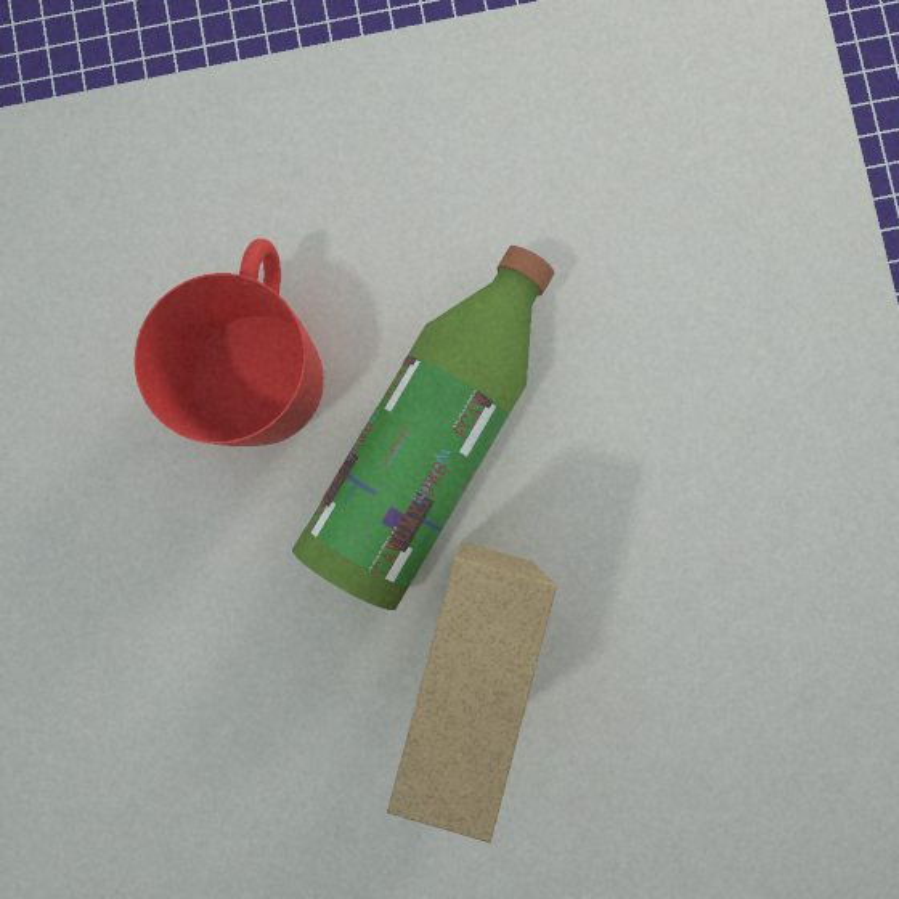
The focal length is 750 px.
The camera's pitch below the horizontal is 85 deg.
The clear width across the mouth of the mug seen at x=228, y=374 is 9 cm.
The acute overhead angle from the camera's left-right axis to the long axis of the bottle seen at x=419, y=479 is 60 deg.
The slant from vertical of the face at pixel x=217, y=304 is 4 deg.
